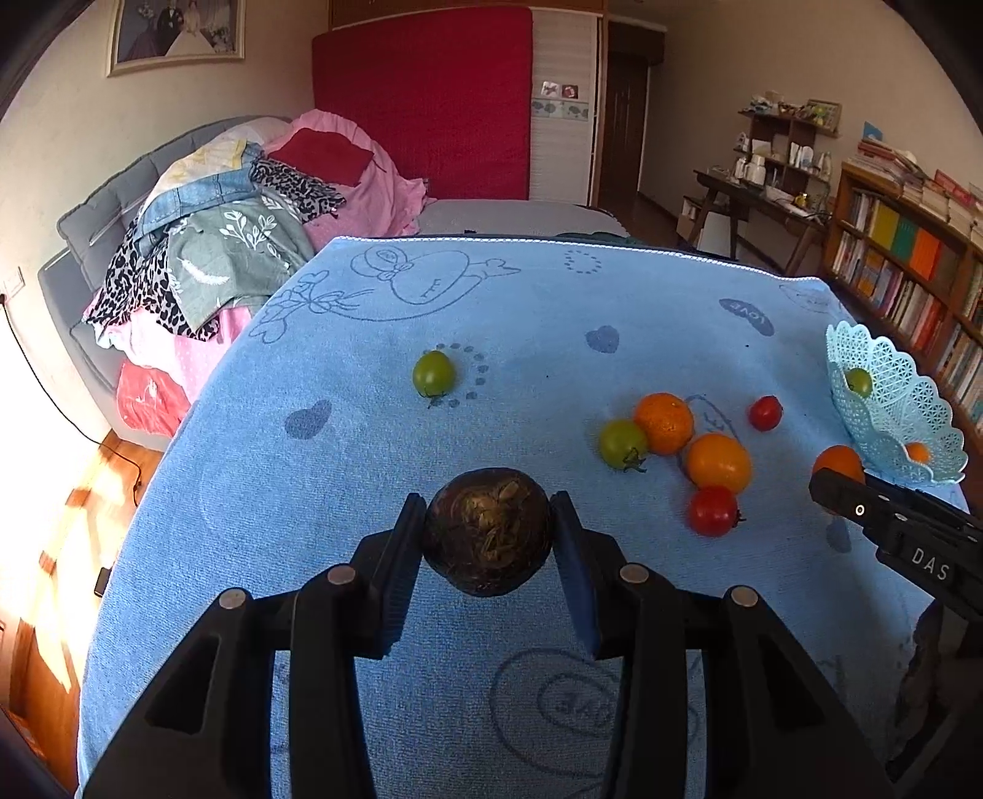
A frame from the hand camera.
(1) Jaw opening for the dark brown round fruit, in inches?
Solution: 1.5
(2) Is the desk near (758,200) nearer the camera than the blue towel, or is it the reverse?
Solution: blue towel
